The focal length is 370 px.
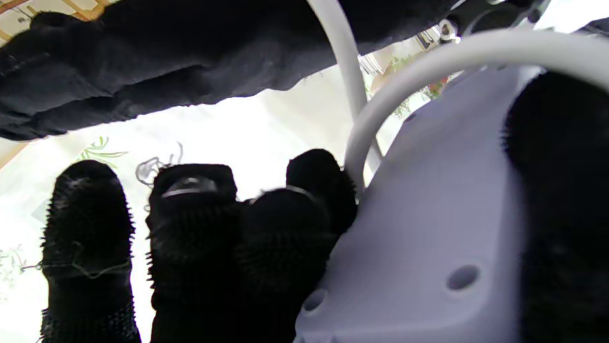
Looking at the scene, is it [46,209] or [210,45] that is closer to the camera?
[210,45]

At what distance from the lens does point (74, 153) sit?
20.73 inches

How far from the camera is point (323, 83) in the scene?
0.897 meters

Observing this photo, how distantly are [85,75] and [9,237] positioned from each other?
0.479 metres

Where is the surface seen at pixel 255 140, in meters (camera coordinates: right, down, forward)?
(-0.095, -0.057, 0.707)

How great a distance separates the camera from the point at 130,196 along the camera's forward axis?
0.549 meters

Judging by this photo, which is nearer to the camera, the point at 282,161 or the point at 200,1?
the point at 200,1

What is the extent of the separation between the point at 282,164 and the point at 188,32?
0.613m

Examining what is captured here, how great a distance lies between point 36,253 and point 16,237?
3.2 cm

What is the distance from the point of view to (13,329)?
16.59 inches

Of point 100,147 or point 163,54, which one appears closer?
point 163,54

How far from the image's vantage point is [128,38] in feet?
0.360

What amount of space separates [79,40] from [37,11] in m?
0.619

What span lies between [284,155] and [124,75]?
0.624m

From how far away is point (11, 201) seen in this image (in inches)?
18.27

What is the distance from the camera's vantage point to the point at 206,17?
0.380 feet

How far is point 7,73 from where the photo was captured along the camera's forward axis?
0.103m

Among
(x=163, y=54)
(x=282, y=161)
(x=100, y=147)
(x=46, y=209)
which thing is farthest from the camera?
(x=282, y=161)

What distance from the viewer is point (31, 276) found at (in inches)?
17.68

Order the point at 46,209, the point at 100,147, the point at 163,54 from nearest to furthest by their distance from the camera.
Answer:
1. the point at 163,54
2. the point at 46,209
3. the point at 100,147

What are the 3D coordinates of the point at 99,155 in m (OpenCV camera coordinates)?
(-0.311, -0.024, 0.544)

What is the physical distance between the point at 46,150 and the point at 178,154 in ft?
0.616

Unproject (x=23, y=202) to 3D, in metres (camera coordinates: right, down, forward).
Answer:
(-0.378, 0.042, 0.470)
